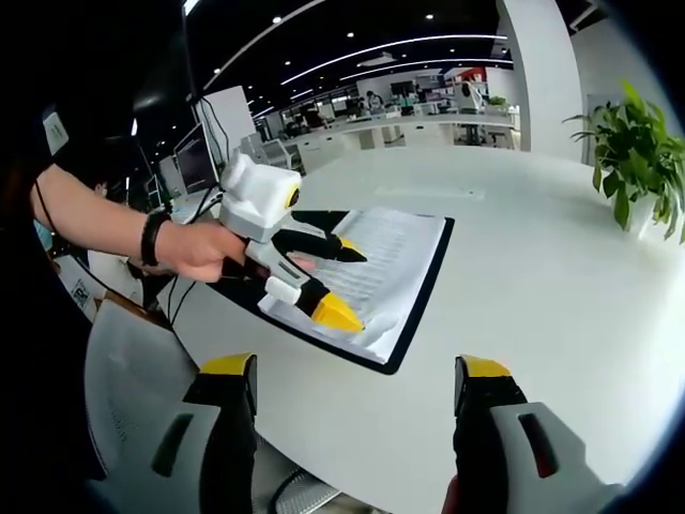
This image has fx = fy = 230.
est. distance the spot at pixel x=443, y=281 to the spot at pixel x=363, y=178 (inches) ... 21
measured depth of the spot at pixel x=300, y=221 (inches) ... 22
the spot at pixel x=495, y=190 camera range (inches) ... 18
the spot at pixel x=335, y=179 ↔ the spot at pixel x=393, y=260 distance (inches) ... 22
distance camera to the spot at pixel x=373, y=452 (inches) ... 6
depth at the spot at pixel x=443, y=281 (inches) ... 11
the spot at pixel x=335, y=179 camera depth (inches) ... 31
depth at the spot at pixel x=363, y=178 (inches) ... 28
